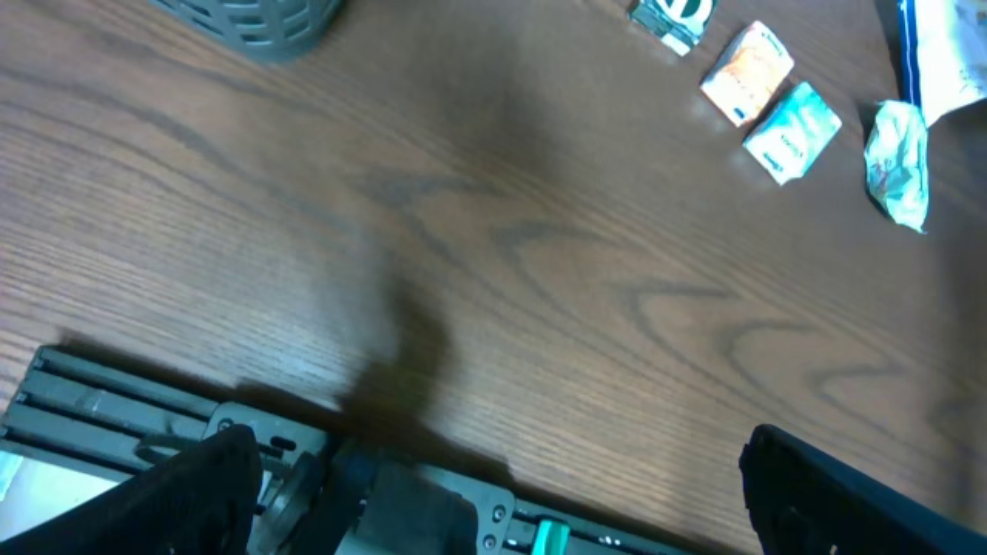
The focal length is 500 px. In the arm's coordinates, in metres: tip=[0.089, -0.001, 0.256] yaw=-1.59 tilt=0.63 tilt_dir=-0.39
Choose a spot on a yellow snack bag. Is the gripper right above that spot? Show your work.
Yellow snack bag: pixel (751, 68)
Where the gripper would land: (397, 372)
Offset right in the image ≈ 0.286 m
Offset up in the image ≈ 0.255 m
Image right, in the arm's axes = (cos(yaw), sin(yaw)) = (cos(-1.59), sin(-1.59)) = (-0.019, -1.000)
Image up, in the arm's axes = (-sin(yaw), cos(yaw)) = (1.000, -0.019)
Move = offset right × image right + offset up × image up = 0.286 × (-0.019, -1.000) + 0.255 × (1.000, -0.019) = (0.250, -0.291) m
Target = tip + move = (0.089, -0.001) + (0.250, -0.291) = (0.339, -0.292) m
Length of the move = √(0.250² + (-0.291)²) = 0.384 m
Lined up (within 0.02 m)? 0.384 ≥ 0.02, so no
